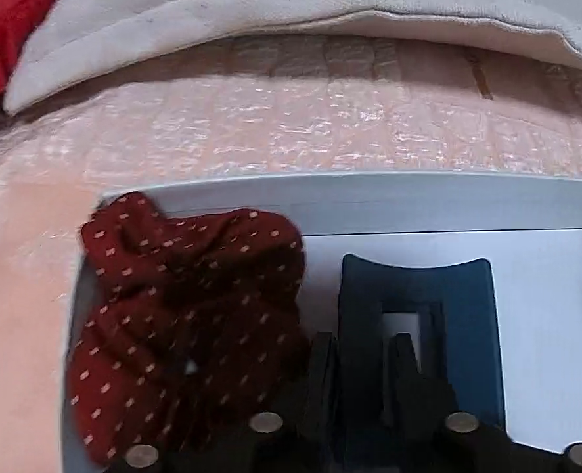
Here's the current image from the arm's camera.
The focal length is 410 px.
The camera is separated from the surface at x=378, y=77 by 202 millimetres.
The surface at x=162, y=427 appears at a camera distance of 101 millimetres.
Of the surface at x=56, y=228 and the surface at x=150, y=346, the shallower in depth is the surface at x=150, y=346.
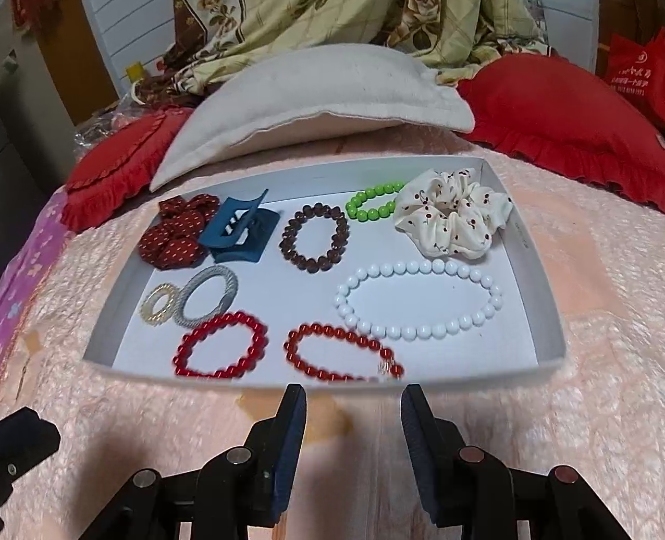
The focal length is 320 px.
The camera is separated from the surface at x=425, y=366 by 177 millimetres.
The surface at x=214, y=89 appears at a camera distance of 710 millimetres.
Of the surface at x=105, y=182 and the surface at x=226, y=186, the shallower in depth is the surface at x=226, y=186.
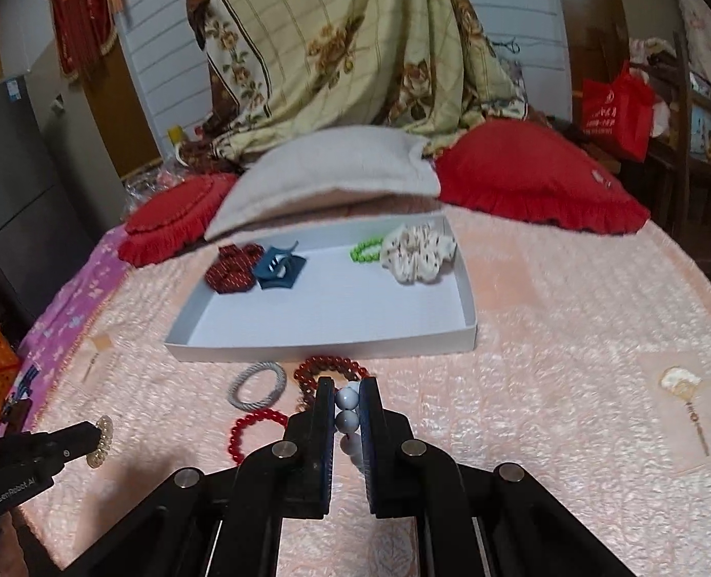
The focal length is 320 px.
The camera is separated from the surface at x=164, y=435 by 253 millimetres.
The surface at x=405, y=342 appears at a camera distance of 269 millimetres.
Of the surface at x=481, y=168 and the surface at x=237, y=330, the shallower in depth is the surface at x=237, y=330.
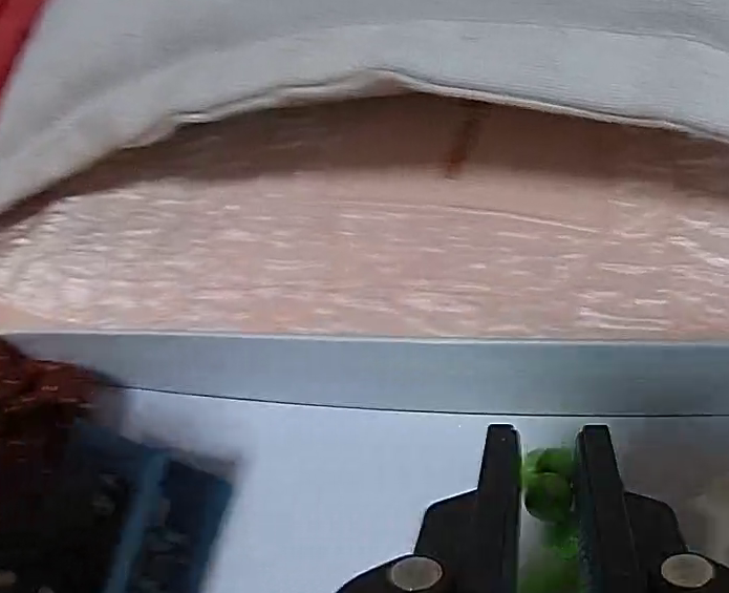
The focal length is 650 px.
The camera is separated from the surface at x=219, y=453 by 199 millimetres.
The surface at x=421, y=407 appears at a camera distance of 176 millimetres.
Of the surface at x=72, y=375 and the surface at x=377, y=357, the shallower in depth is the surface at x=377, y=357.
